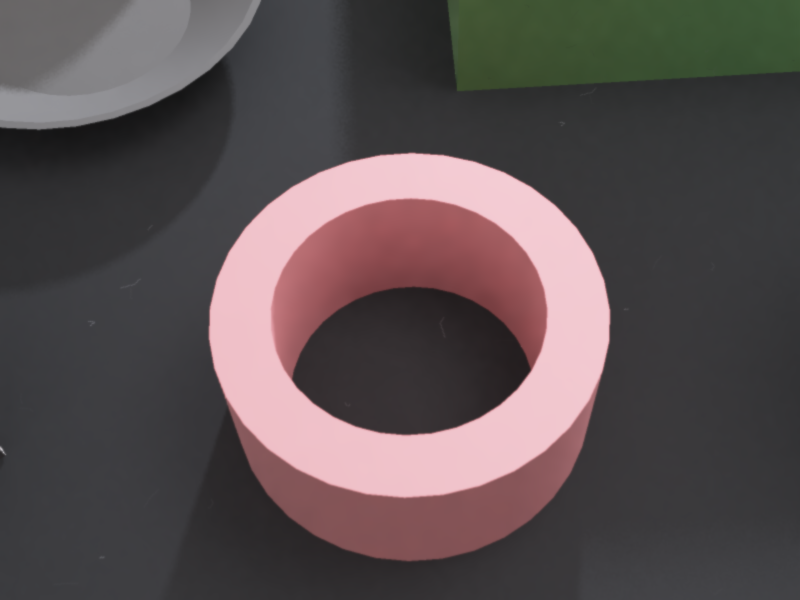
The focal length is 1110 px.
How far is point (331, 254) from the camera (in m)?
0.335
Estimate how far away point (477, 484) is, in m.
0.277
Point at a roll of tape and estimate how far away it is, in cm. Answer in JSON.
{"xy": [399, 246], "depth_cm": 34.6}
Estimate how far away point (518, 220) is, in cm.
32.0
